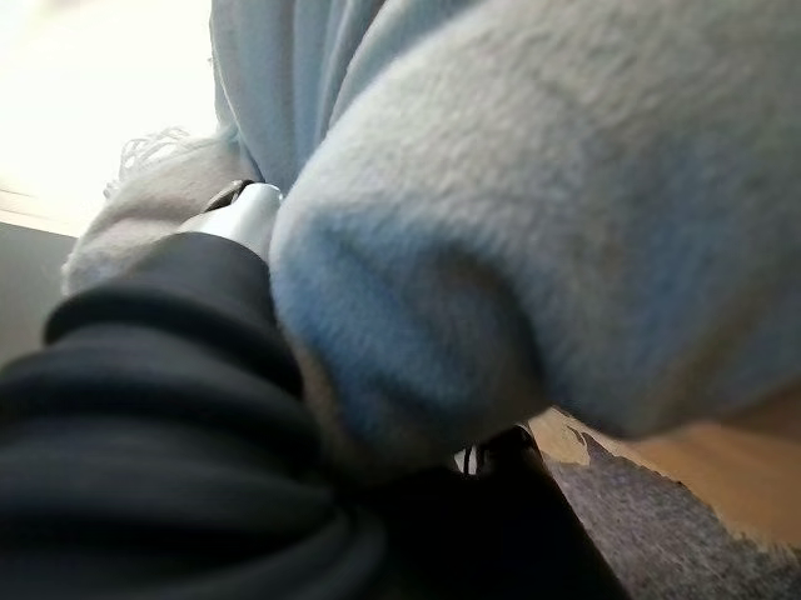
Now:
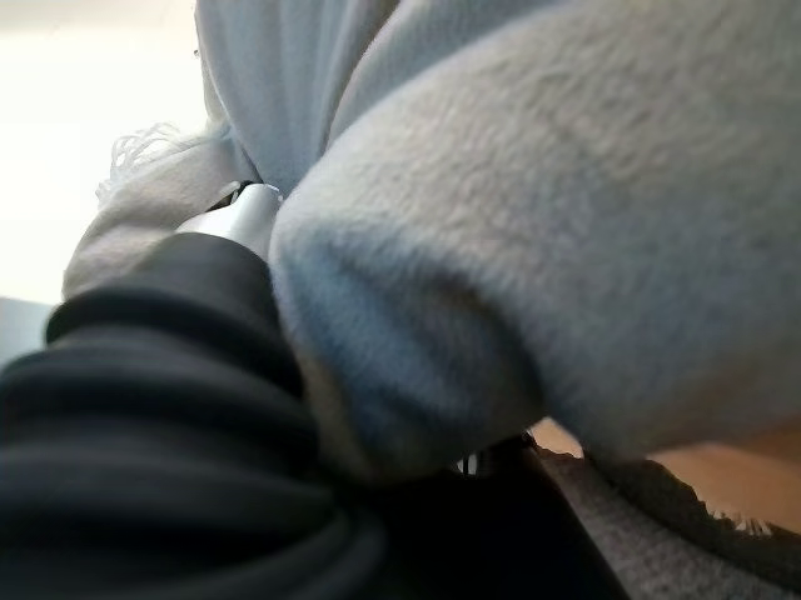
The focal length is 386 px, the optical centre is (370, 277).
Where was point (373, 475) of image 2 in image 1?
moved
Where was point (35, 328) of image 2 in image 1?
hidden
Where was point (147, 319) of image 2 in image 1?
on the gripper
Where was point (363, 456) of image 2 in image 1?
moved
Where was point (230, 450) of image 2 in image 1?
on the gripper
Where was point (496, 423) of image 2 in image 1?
on the gripper
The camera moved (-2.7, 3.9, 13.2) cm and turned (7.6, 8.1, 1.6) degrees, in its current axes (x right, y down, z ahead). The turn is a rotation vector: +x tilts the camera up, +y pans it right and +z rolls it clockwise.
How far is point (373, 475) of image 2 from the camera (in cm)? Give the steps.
In image 1: it moved, so can't triangulate
Depth by eye ≈ 6.7 cm
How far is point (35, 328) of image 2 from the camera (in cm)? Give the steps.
In image 1: hidden, so can't triangulate
Depth by eye ≈ 61.2 cm
